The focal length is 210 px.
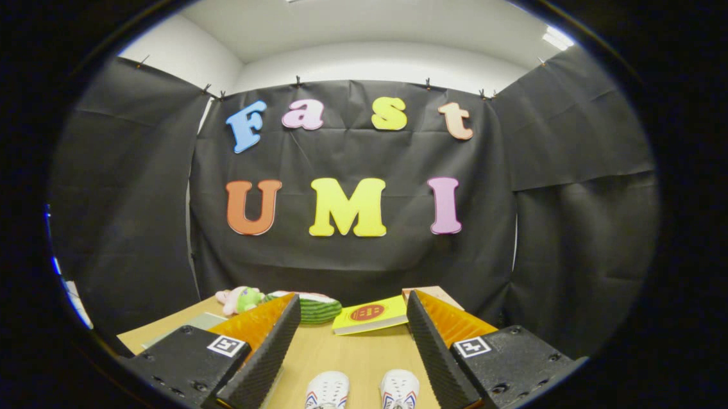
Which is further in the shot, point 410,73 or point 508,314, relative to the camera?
point 410,73

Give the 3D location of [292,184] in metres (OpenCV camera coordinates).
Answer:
(-0.332, -0.110, 0.916)

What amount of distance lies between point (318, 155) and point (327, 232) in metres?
0.411

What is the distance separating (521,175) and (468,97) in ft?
1.991

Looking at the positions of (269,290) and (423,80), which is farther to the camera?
(423,80)

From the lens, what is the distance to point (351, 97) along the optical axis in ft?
3.137

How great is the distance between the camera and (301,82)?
3.329 feet

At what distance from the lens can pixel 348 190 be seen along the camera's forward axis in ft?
3.032

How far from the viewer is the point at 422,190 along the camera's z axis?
0.928 metres

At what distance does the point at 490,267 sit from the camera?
2.841 ft

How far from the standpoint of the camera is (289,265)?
86.6 centimetres

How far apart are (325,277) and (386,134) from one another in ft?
2.684

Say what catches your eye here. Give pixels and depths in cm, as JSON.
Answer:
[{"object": "yellow book", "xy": [369, 315], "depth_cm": 62.7}, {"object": "wooden table", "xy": [356, 358], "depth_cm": 43.9}, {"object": "watermelon-patterned plush", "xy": [314, 308], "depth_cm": 61.4}]

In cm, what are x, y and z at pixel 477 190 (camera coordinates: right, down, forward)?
(57.0, -8.8, 92.4)

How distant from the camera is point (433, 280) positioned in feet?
2.949

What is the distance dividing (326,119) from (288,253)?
0.769 metres

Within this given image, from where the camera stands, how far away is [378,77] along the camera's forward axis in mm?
1015
